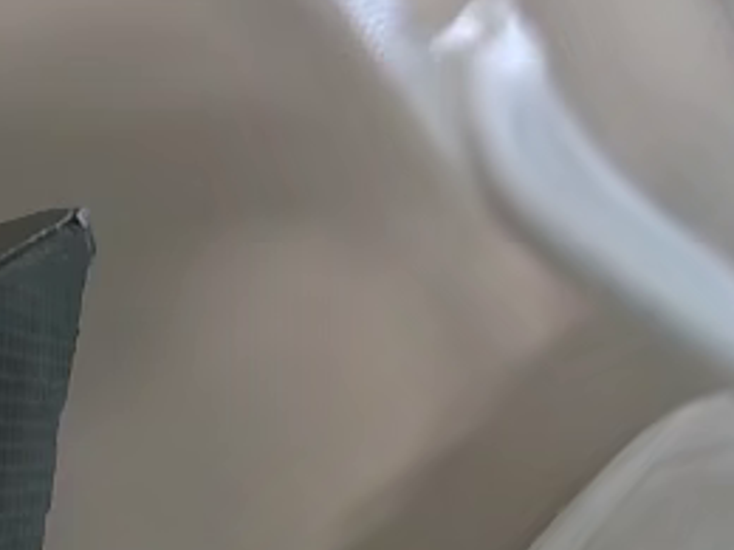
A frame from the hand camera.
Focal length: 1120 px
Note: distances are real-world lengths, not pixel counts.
The spot at (80, 255) and the spot at (362, 497) sit about 4.7 centimetres from each other.
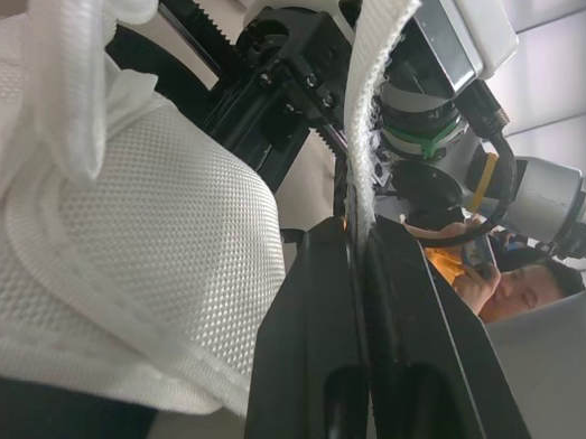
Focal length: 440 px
The spot at (219, 205) and the spot at (487, 357) sit about 7.6 centimetres from each other.
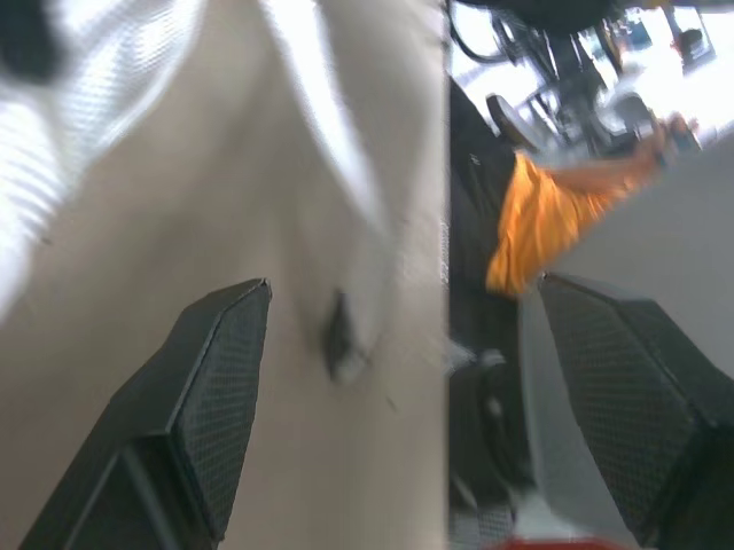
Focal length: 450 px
The spot at (260, 73) and the spot at (164, 272) sit about 10.1 centimetres from each other.
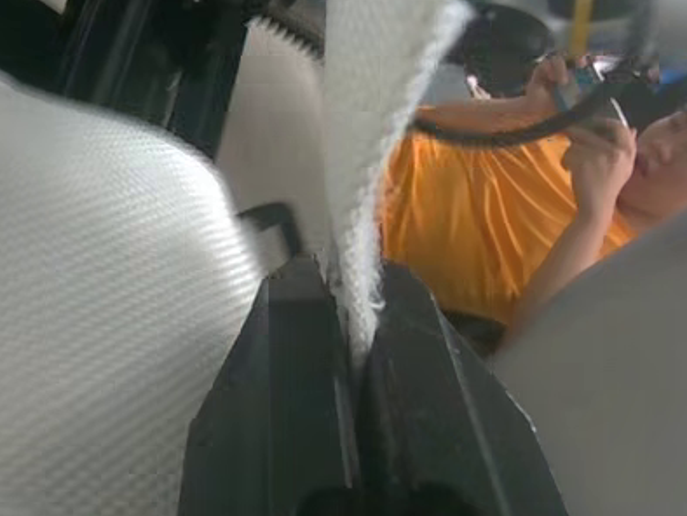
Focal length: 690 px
The spot at (150, 25) and the spot at (382, 471) sit about 11.1 centimetres from each other.
